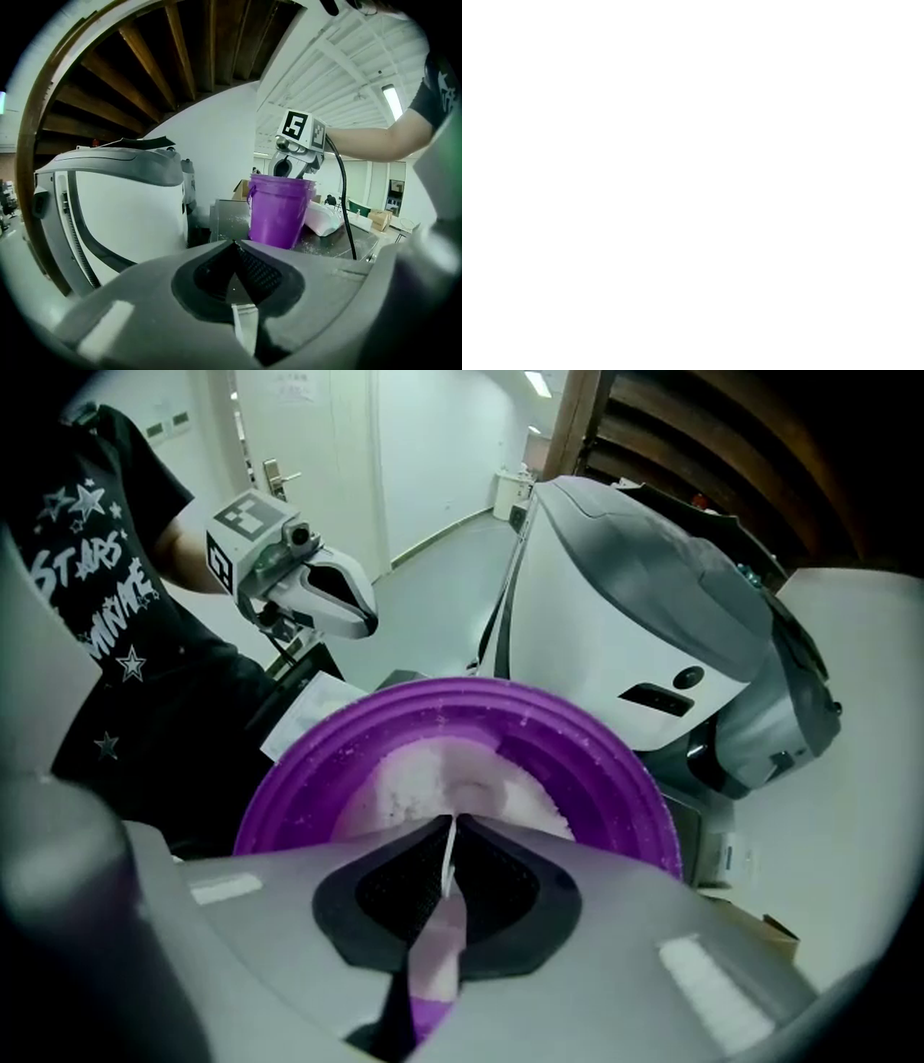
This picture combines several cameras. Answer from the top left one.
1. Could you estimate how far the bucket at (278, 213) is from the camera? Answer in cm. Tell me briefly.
Measured from the camera, the bucket at (278, 213) is 20.9 cm away.
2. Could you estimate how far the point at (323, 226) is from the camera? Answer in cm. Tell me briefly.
Measured from the camera, the point at (323, 226) is 26.1 cm away.
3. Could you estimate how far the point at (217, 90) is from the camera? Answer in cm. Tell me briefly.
Measured from the camera, the point at (217, 90) is 119.7 cm away.
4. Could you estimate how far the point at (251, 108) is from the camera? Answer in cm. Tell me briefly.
Measured from the camera, the point at (251, 108) is 142.2 cm away.
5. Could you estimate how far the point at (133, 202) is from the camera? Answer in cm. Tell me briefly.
Measured from the camera, the point at (133, 202) is 21.5 cm away.
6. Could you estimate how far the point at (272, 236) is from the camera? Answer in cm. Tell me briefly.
Measured from the camera, the point at (272, 236) is 22.1 cm away.
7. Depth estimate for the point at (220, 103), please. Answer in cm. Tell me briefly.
The point at (220, 103) lies at roughly 130.0 cm from the camera.
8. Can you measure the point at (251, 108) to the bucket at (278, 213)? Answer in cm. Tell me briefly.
Straight-line distance, the point at (251, 108) to the bucket at (278, 213): 172.3 cm.
